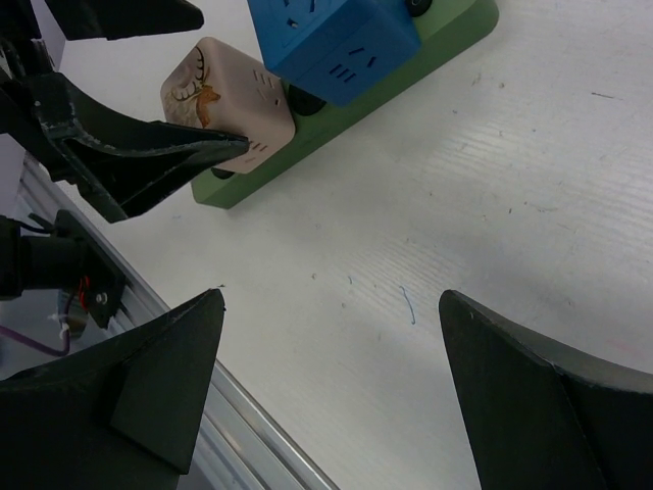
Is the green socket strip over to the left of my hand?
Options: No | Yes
No
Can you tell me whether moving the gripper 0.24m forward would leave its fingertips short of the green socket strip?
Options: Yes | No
No
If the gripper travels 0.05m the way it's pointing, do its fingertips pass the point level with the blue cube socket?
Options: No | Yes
No
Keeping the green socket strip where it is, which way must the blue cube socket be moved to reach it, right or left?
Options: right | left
right
